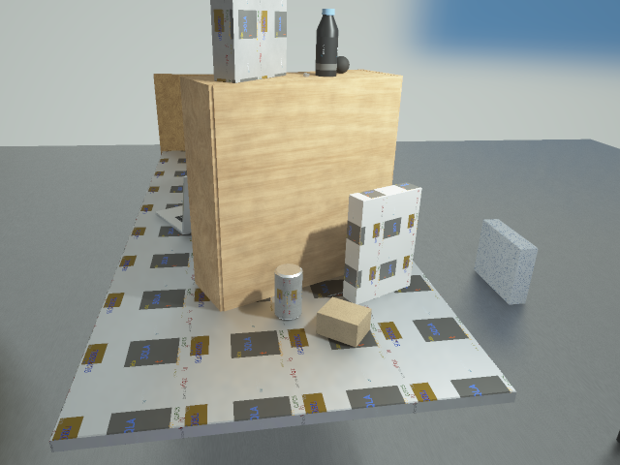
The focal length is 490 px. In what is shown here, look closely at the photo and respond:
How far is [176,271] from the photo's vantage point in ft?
4.555

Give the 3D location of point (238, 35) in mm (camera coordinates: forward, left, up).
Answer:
(1011, 145, 403)

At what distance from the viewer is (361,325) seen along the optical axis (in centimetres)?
109.5

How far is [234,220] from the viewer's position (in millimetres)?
1136

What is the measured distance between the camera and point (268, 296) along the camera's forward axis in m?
1.273

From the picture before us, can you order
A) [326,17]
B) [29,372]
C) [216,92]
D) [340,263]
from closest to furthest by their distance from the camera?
1. [216,92]
2. [326,17]
3. [340,263]
4. [29,372]

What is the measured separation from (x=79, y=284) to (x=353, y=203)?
2.030 metres

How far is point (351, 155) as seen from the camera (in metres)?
1.260

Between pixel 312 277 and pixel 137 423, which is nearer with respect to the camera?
pixel 137 423

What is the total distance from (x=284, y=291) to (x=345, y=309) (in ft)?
0.482

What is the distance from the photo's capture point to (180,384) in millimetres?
970

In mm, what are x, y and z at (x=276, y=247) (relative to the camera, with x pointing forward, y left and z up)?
(1231, 83, -37)

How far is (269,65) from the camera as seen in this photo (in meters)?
1.130

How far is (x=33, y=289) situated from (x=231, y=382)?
2076 millimetres

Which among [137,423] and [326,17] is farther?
[326,17]

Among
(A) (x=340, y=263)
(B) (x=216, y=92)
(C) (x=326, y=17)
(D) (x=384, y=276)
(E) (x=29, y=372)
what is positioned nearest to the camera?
(B) (x=216, y=92)

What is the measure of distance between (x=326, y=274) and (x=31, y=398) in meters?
1.318

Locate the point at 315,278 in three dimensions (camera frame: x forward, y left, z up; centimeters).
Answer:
(134.2, -1.4, -12.5)

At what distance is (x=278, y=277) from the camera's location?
3.747 ft

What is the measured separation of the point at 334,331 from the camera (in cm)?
110.7

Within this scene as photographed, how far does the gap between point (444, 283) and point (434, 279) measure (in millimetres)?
62

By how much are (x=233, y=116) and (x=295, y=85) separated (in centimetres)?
16.3

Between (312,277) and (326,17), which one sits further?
(312,277)
